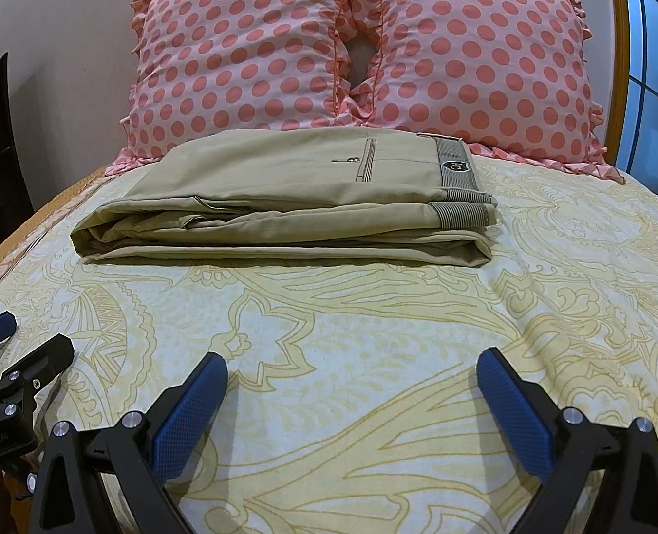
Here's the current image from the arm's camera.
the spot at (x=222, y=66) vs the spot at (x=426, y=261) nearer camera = the spot at (x=426, y=261)
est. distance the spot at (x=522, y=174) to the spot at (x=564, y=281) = 204 millimetres
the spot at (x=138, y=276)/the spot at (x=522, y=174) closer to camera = the spot at (x=138, y=276)
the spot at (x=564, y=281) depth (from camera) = 123 millimetres
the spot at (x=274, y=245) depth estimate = 159 millimetres
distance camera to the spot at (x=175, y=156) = 244 millimetres
